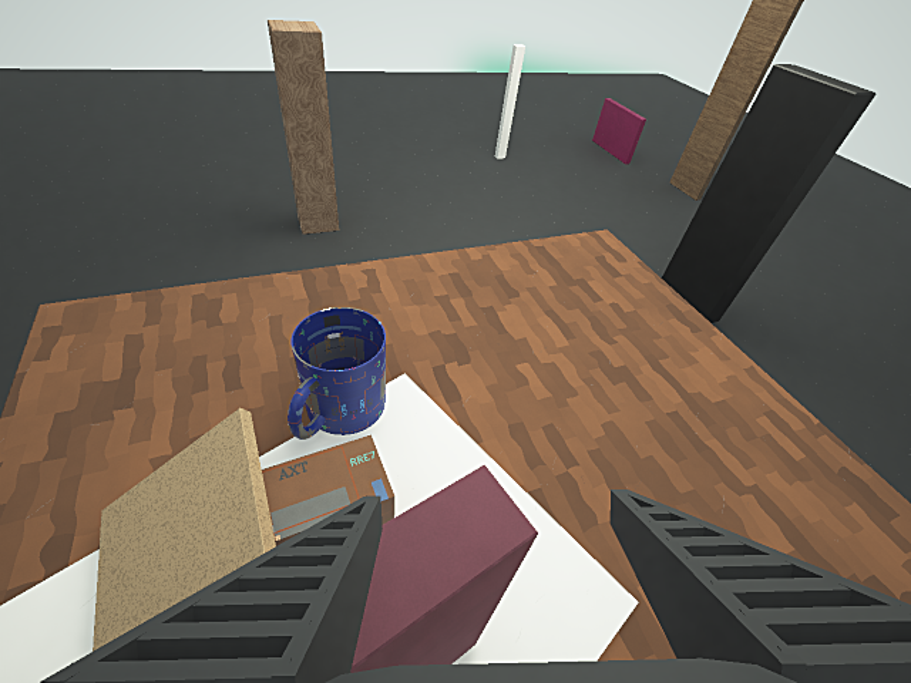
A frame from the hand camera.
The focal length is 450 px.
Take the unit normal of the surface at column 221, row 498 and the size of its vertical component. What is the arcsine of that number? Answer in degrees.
57°.

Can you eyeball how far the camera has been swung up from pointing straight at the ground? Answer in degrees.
46°.

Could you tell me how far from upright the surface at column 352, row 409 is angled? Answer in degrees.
1°.

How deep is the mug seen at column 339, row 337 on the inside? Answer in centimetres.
8.1 cm.

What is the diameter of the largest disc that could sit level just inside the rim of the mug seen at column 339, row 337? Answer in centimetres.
7.2 cm.

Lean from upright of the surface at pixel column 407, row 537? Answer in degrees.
90°.

